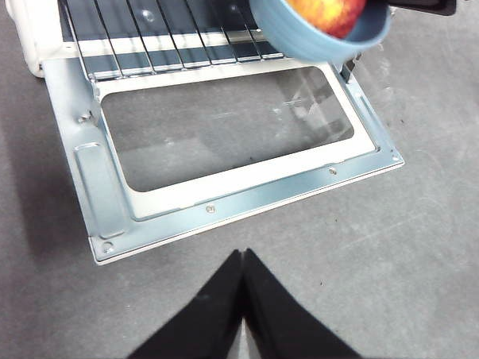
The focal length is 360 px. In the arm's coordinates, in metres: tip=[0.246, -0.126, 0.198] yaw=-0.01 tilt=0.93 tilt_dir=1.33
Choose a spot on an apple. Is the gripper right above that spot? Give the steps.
Apple: pixel (324, 3)
Spot straight below the gripper: (176, 329)
Offset right in the image ~ 0.071 m
Offset up in the image ~ 0.206 m
Image right, in the arm's axes = (cos(yaw), sin(yaw)) = (cos(-0.01), sin(-0.01)) = (1.000, -0.010)
Image up, in the arm's axes = (-sin(yaw), cos(yaw)) = (0.010, 1.000)
Move = offset right * image right + offset up * image up = 0.071 * (1.000, -0.010) + 0.206 * (0.010, 1.000) = (0.073, 0.205) m
Target = tip + move = (0.246, -0.126) + (0.073, 0.205) = (0.319, 0.079) m
Distance to move = sqrt(0.073**2 + 0.205**2) = 0.218 m
Lined up (within 0.02 m)? 0.218 >= 0.02, so no
